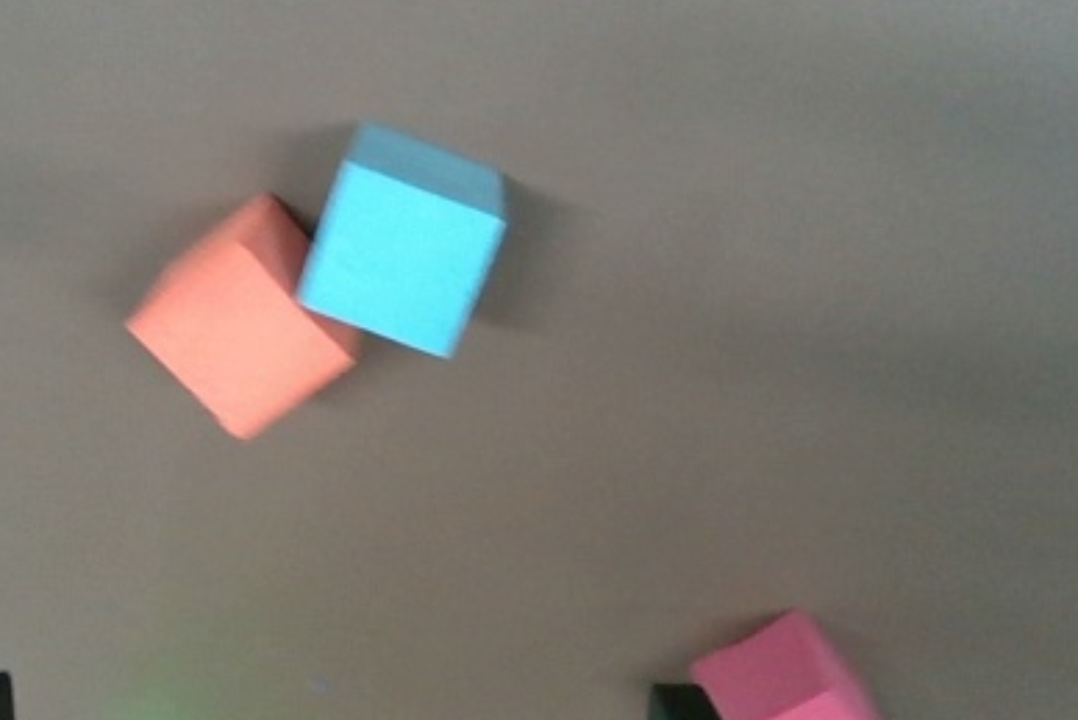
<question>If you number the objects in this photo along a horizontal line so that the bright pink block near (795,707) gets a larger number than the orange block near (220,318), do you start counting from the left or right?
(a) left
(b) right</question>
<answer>a</answer>
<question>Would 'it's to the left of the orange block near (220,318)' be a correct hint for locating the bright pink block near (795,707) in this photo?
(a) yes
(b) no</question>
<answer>b</answer>
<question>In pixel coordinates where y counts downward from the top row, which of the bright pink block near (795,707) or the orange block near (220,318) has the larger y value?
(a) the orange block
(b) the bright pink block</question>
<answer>b</answer>
